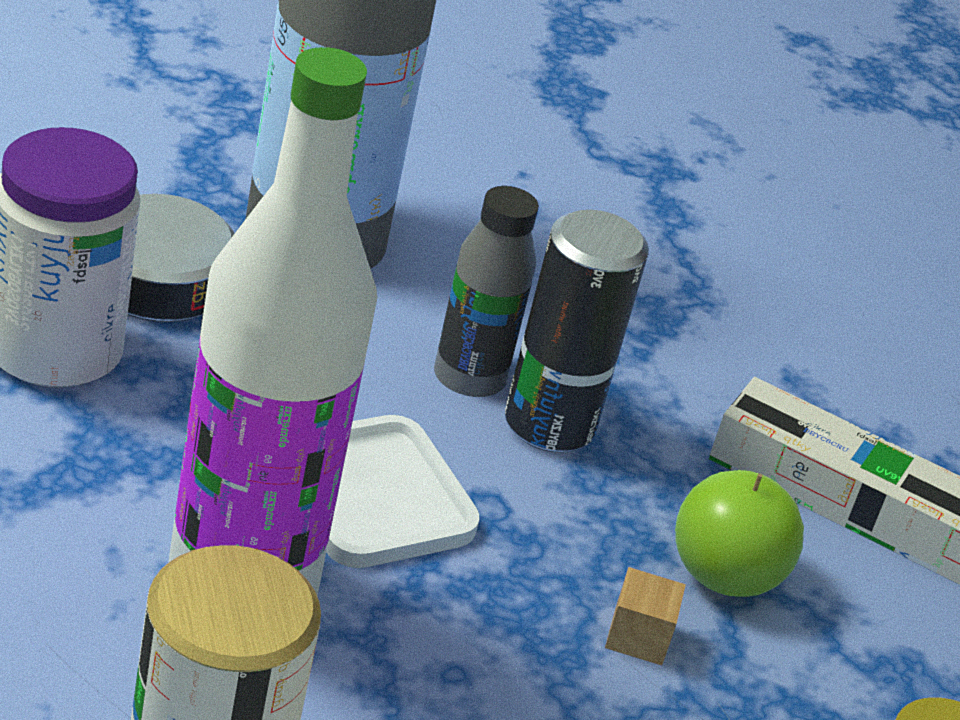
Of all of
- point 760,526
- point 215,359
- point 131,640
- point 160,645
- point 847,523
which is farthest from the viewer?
point 847,523

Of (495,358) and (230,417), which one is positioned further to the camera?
(495,358)

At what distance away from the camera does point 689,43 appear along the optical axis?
161.9 centimetres

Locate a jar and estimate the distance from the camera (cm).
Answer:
(65,255), 111.9 cm

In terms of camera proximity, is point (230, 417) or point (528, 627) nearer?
point (230, 417)

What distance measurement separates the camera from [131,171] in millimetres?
1132

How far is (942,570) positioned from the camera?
1195mm

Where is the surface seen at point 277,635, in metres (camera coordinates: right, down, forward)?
(-0.085, 0.115, 0.914)

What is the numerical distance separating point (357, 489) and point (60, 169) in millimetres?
227

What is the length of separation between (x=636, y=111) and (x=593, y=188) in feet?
0.370

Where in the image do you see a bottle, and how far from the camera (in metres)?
(283, 343), 0.952 metres

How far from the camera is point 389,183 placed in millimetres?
1284

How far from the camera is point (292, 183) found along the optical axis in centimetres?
93.0

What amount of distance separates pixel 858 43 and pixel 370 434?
655 millimetres

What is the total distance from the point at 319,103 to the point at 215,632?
0.735 ft

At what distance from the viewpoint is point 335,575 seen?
1.108 meters

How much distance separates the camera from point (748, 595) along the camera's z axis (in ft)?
3.723

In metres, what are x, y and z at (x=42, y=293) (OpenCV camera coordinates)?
(-0.227, -0.035, 1.134)

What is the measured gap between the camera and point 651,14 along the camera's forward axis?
1.643 metres
